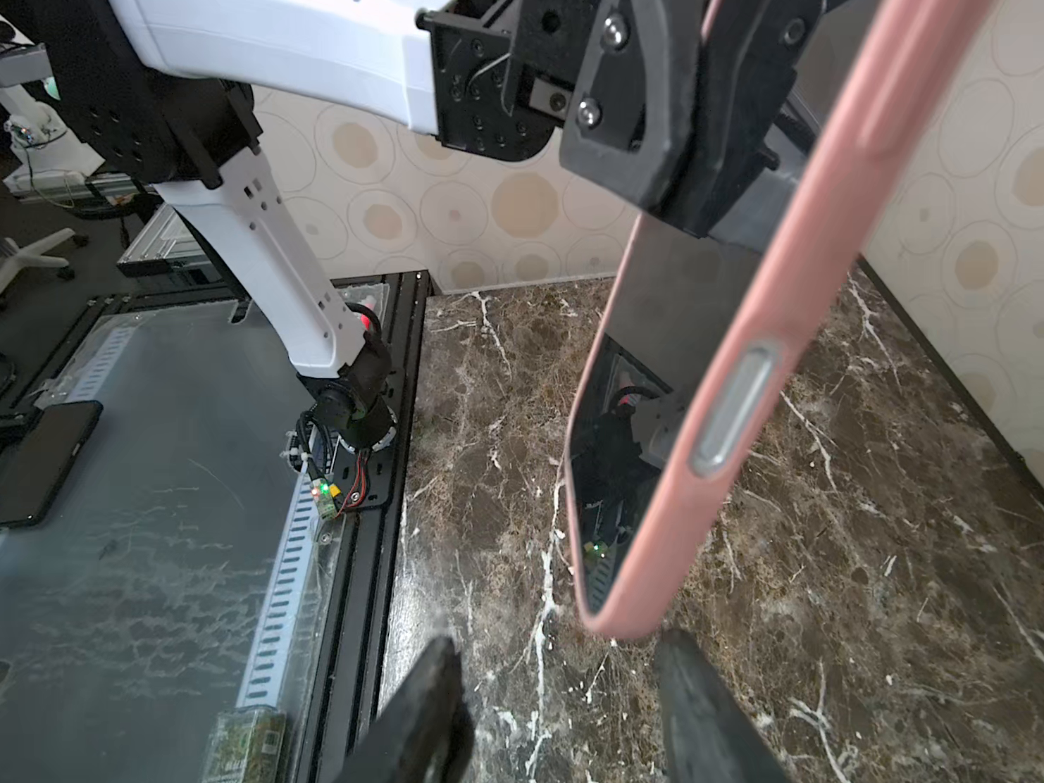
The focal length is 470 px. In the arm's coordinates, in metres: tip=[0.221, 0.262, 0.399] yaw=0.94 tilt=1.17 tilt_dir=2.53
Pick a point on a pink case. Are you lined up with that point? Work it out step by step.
Pink case: at (835, 223)
Spot straight below the gripper: (568, 773)
Offset right in the image ≈ 0.035 m
Offset up in the image ≈ 0.027 m
Image right, in the arm's axes = (cos(yaw), sin(yaw)) = (cos(0.94), sin(0.94)) = (0.590, 0.808)
Image up, in the arm's axes = (-sin(yaw), cos(yaw)) = (-0.808, 0.590)
Move = offset right × image right + offset up × image up = 0.035 × (0.590, 0.808) + 0.027 × (-0.808, 0.590) = (-0.001, 0.044) m
New position = tip + move = (0.221, 0.262) + (-0.001, 0.044) = (0.220, 0.306) m
Length of the move = √((-0.001)² + 0.044²) = 0.044 m
Lined up (within 0.02 m)? 0.044 ≥ 0.02, so no
